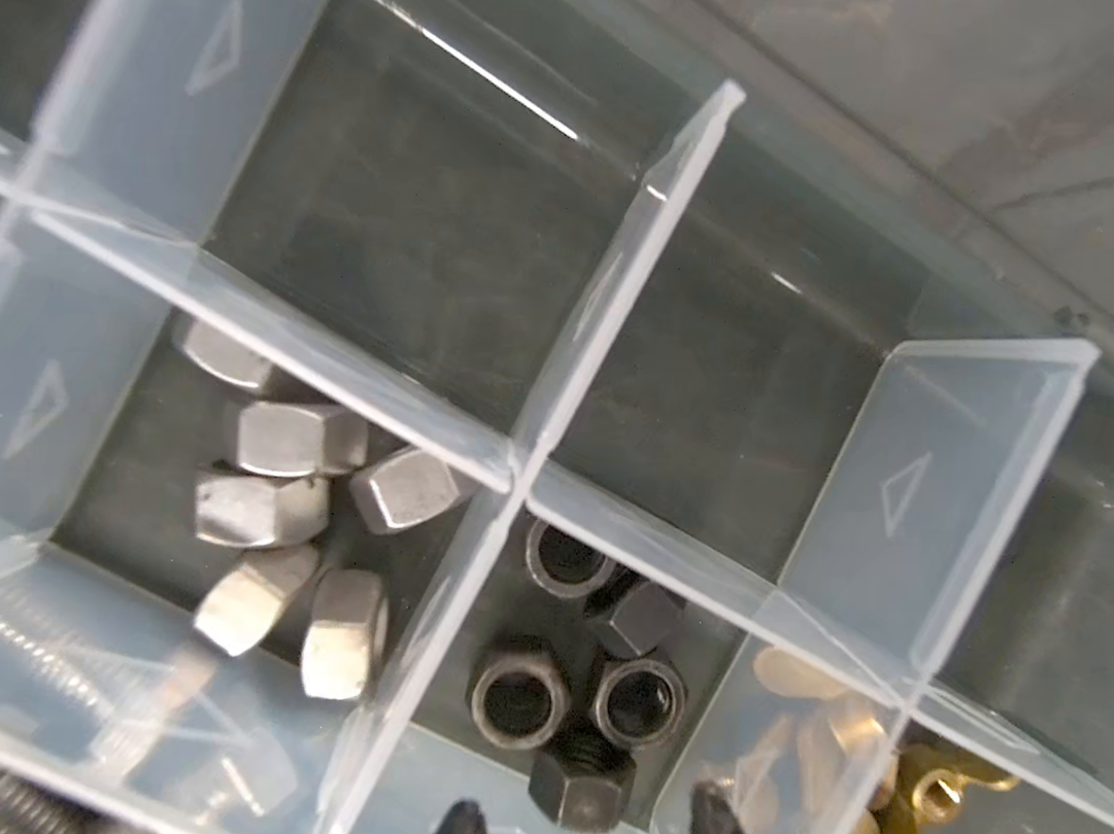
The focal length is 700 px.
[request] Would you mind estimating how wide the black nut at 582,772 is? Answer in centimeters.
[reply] About 2.1 cm.
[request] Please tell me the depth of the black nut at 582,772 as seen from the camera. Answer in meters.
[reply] Looks like 0.149 m.
